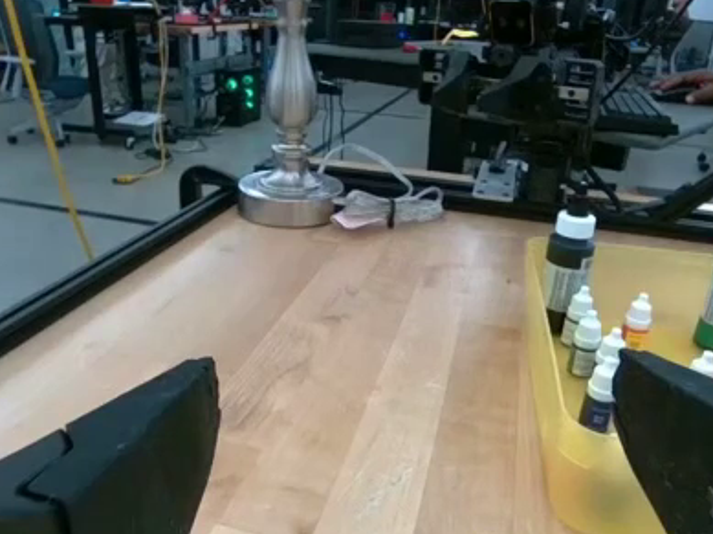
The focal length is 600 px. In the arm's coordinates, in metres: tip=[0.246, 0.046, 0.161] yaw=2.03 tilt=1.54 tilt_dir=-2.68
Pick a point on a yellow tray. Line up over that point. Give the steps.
Yellow tray: at (602, 507)
Spot straight below the gripper: below the picture
Offset right in the picture ≈ 0.113 m
Offset up in the picture ≈ 0.123 m
Picture right, in the arm's axes = (cos(yaw), sin(yaw)) = (cos(2.03), sin(2.03)) = (-0.443, 0.896)
Picture up, in the arm's axes = (-sin(yaw), cos(yaw)) = (-0.896, -0.443)
Move = offset right · picture right + offset up · picture up = 0.113 · (-0.443, 0.896) + 0.123 · (-0.896, -0.443) = (-0.160, 0.047) m
Goal = tip + move = (0.246, 0.046) + (-0.160, 0.047) = (0.086, 0.093) m
Distance to move = √((-0.160)² + 0.047²) = 0.167 m
Lined up to begin with (within 0.02 m)? 0.167 ≥ 0.02, so no
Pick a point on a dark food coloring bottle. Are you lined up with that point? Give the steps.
Dark food coloring bottle: at (569, 243)
Spot straight below the gripper: below the picture
Offset right in the picture ≈ 0.151 m
Offset up in the picture ≈ 0.323 m
Picture right, in the arm's axes = (cos(yaw), sin(yaw)) = (cos(2.03), sin(2.03)) = (-0.443, 0.896)
Picture up, in the arm's axes = (-sin(yaw), cos(yaw)) = (-0.896, -0.443)
Move = offset right · picture right + offset up · picture up = 0.151 · (-0.443, 0.896) + 0.323 · (-0.896, -0.443) = (-0.356, -0.008) m
Goal = tip + move = (0.246, 0.046) + (-0.356, -0.008) = (-0.110, 0.038) m
Distance to move = √((-0.356)² + (-0.008)²) = 0.356 m
Lined up (within 0.02 m)? 0.356 ≥ 0.02, so no
